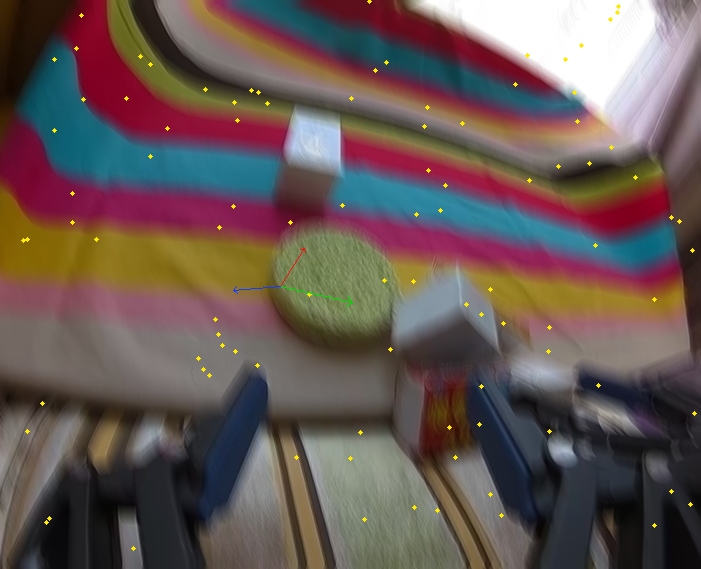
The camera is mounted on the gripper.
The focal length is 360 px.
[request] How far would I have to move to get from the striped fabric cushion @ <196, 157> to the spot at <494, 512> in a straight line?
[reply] 303 millimetres
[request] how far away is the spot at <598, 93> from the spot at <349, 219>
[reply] 807 millimetres
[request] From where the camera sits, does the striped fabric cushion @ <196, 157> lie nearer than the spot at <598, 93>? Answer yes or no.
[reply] yes
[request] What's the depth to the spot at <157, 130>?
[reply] 257 millimetres
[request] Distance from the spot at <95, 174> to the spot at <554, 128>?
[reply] 740 millimetres
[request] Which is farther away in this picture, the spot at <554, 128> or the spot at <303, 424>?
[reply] the spot at <554, 128>
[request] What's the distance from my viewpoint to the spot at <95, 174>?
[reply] 204 millimetres
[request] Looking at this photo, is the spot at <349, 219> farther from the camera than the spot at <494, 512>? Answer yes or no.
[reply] yes
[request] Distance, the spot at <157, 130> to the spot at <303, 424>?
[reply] 262 millimetres
